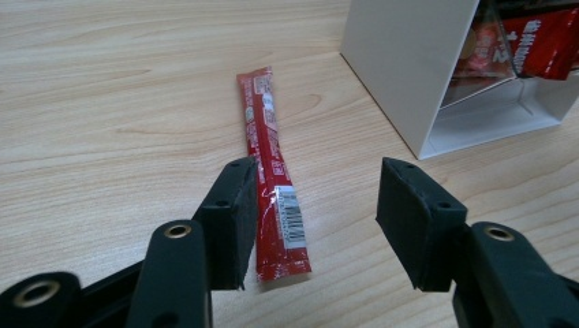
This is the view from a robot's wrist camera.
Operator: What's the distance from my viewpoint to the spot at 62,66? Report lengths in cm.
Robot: 21.9
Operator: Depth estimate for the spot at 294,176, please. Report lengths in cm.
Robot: 18.0
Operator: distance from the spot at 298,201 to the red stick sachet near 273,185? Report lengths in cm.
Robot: 2.0
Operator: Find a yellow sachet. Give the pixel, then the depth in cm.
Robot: yellow sachet not found
